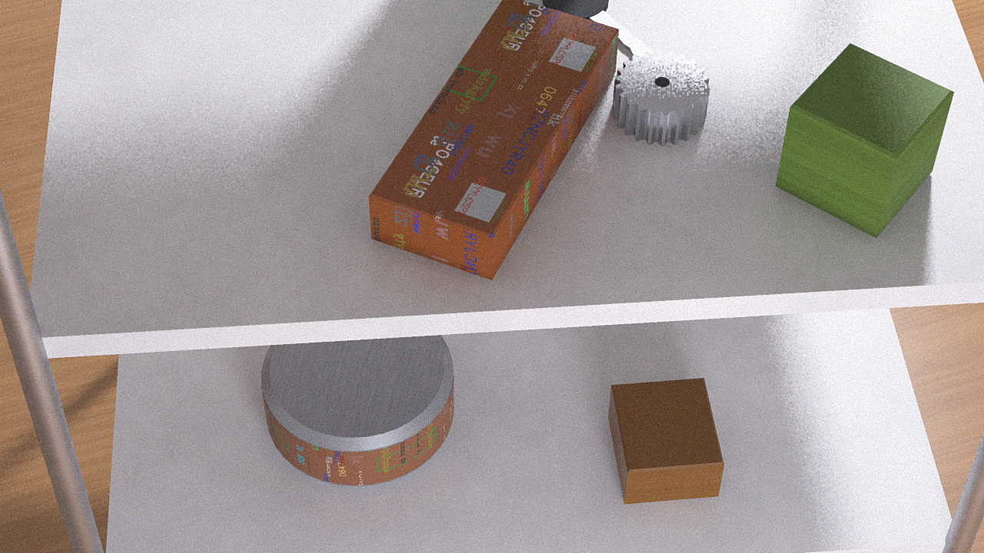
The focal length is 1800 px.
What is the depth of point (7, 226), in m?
0.579
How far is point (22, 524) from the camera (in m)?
1.001
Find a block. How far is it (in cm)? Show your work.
Pixel: (862, 139)
Endpoints: (824, 211), (897, 65)
Apparent size = sqrt((897 - 824)**2 + (211 - 65)**2) = 163 px
Actual size ~ 5.9 cm
Distance = focal length * actual size / apparent size = 1800 * 5.9 / 163 = 65.2 cm
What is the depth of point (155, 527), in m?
0.781
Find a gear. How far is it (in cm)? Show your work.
Pixel: (660, 97)
Endpoints: (614, 94), (707, 101)
Apparent size = sqrt((707 - 614)**2 + (101 - 94)**2) = 93 px
Actual size ~ 3.6 cm
Distance = focal length * actual size / apparent size = 1800 * 3.6 / 93 = 69.7 cm
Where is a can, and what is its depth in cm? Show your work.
Pixel: (359, 406)
Endpoints: (266, 418), (453, 407)
Apparent size = sqrt((453 - 266)**2 + (418 - 407)**2) = 187 px
Actual size ~ 8.2 cm
Distance = focal length * actual size / apparent size = 1800 * 8.2 / 187 = 78.9 cm
